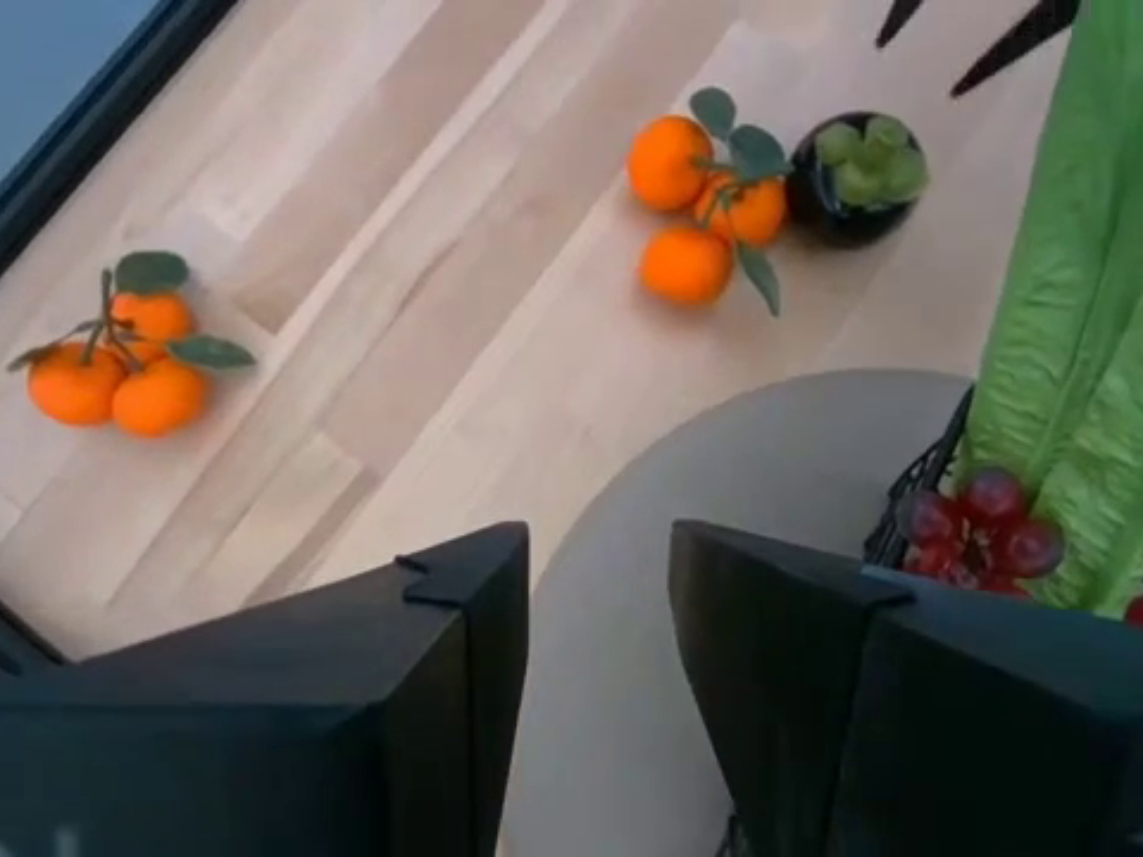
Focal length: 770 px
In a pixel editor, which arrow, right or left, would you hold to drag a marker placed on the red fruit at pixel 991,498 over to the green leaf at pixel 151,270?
left
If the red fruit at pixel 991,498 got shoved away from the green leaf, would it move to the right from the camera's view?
yes
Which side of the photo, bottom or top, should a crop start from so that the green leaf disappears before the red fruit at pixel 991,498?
top
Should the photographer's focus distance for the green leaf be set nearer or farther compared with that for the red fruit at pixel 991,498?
farther
